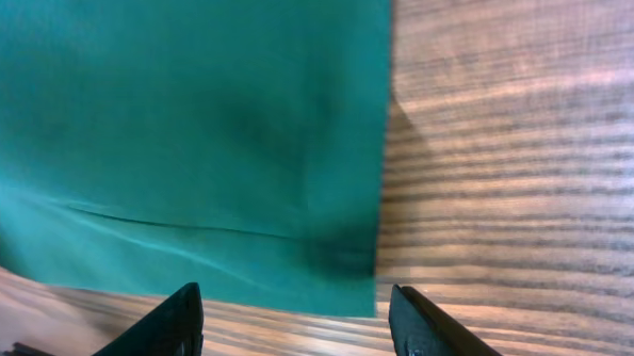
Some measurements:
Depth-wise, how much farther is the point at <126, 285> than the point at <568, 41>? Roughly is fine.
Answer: approx. 134 mm
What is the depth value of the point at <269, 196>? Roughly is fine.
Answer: approx. 125 mm
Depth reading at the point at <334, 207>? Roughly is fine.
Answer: approx. 119 mm
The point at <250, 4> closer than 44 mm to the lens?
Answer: no
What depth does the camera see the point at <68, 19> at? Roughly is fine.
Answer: approx. 120 mm
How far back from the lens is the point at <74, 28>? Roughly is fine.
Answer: approx. 121 mm
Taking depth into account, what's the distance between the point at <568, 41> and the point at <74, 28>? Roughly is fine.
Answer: approx. 151 mm
